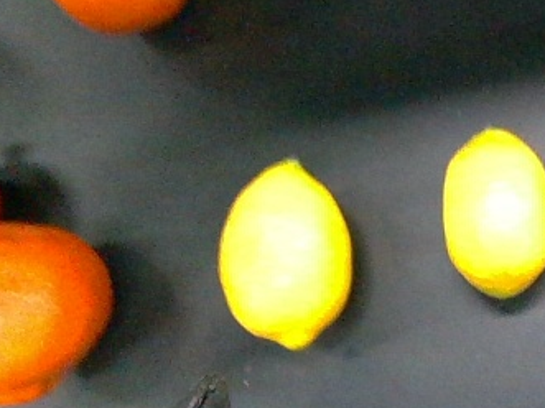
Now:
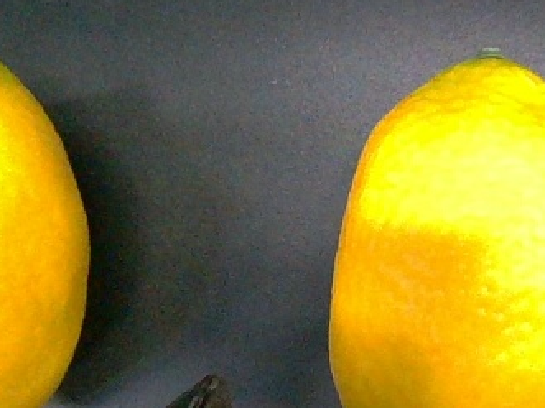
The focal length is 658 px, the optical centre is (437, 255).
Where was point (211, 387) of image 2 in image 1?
on the gripper
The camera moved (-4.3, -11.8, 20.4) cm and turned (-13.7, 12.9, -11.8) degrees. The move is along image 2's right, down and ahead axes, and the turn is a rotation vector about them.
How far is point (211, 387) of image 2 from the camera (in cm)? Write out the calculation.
Same point in image 1: it moves with the camera, so can't triangulate
Depth by eye ≈ 9.5 cm
